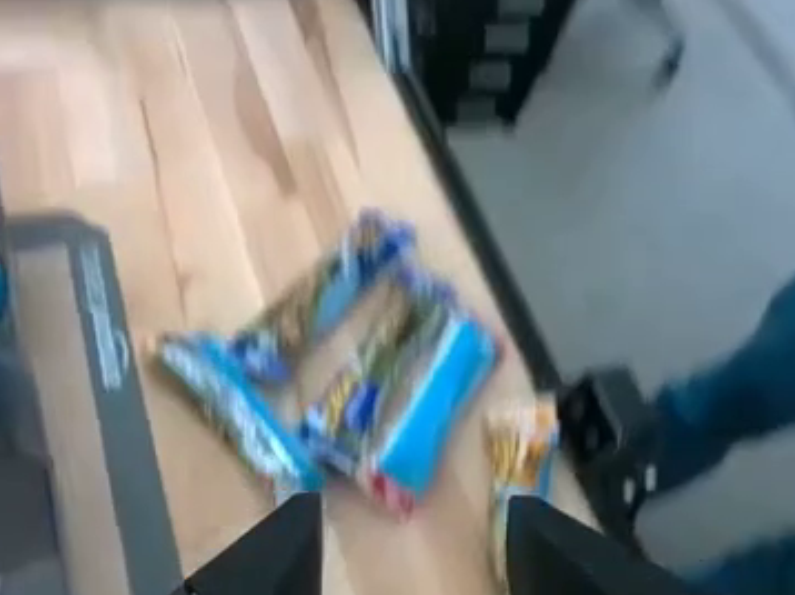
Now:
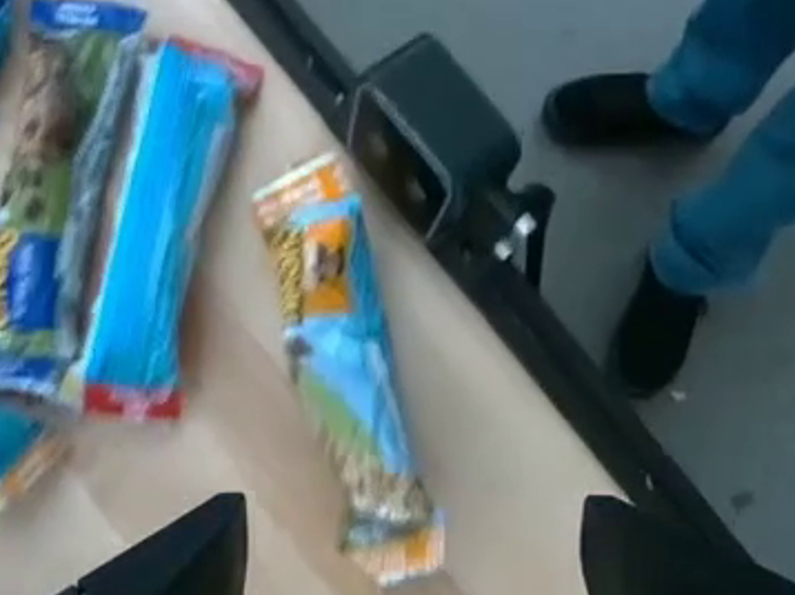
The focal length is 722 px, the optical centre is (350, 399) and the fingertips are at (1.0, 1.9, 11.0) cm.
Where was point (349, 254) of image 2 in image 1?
[542, 460]
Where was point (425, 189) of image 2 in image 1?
[599, 442]
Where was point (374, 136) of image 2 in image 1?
[578, 403]
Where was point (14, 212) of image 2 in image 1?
[364, 365]
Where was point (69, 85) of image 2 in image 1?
[413, 314]
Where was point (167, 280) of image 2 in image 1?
[438, 434]
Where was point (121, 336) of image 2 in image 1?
[404, 453]
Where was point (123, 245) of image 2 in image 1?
[415, 407]
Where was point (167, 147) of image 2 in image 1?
[456, 368]
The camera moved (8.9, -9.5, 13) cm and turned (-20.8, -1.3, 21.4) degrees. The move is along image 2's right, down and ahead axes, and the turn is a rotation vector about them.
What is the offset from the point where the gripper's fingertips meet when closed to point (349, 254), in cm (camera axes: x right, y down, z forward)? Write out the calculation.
Same point in image 1: (542, 460)
Lens distortion: small
With the camera's turn undone = (542, 460) rotated by (20.8, 1.3, -21.4) degrees = (529, 114)
Shift in x = 529 − 349 = 180 px
Pixels from centre = 529 − 350 = 179 px
Depth = (focal length × move right − pixels from centre × move ahead) ÷ shift = (722 × 8.9 − 179 × 13) ÷ 180 = (6425.8 − 2327) ÷ 180 = 4098.8 ÷ 180 = 22.8 cm
Right of the camera = (x − centre x) × depth ÷ focal length = (349 − 350) × 22.8 ÷ 722 = 0.0 cm
Down from the camera = (y − centre y) × depth ÷ focal length = (254 − 399) × 22.8 ÷ 722 = -4.6 cm
Offset = (right, down, depth) − fingertips = (0.0, -4.6, 22.8) − (1.0, 1.9, 11.0) = (-1.0, -6.5, 11.8) cm
Between the fingers? no
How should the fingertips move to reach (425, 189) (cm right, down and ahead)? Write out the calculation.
Same point in image 1: (599, 442)
Lens distortion: small
With the camera's turn undone = (599, 442) rotated by (20.8, 1.3, -21.4) degrees = (583, 71)
Shift in x = 583 − 425 = 158 px
Pixels from centre = 583 − 350 = 233 px
Depth = (focal length × move right − pixels from centre × move ahead) ÷ shift = (722 × 8.9 − 233 × 13) ÷ 158 = (6425.8 − 3029) ÷ 158 = 3396.8 ÷ 158 = 21.5 cm
Right of the camera = (x − centre x) × depth ÷ focal length = (425 − 350) × 21.5 ÷ 722 = 2.2 cm
Down from the camera = (y − centre y) × depth ÷ focal length = (189 − 399) × 21.5 ÷ 722 = -6.3 cm
Offset = (right, down, depth) − fingertips = (2.2, -6.3, 21.5) − (1.0, 1.9, 11.0) = (1.2, -8.2, 10.5) cm
Between the fingers? no
